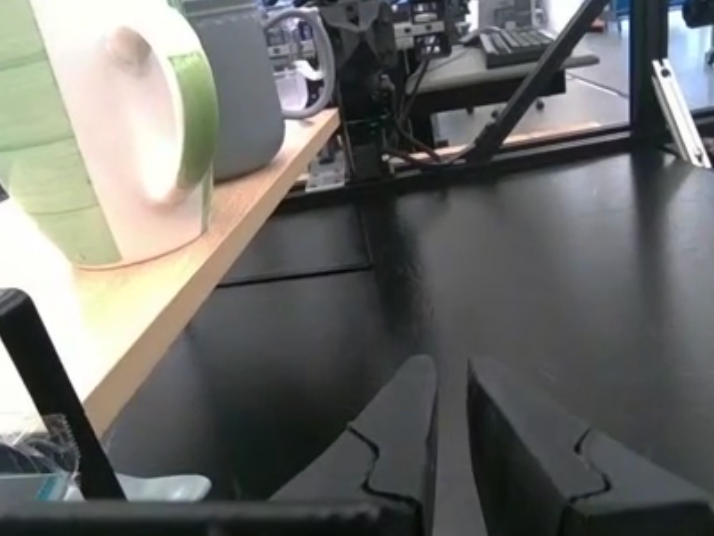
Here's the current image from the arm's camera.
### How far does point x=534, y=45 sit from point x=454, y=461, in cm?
97.5 cm.

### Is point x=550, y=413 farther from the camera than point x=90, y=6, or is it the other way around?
Point x=90, y=6.

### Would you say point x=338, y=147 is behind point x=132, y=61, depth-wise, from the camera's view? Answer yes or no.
Yes.

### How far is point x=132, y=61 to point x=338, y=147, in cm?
61.2 cm.

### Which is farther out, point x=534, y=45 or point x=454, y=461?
Point x=534, y=45.

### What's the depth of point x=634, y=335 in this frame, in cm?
35.9 cm.

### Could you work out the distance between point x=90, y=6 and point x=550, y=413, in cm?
17.3 cm.

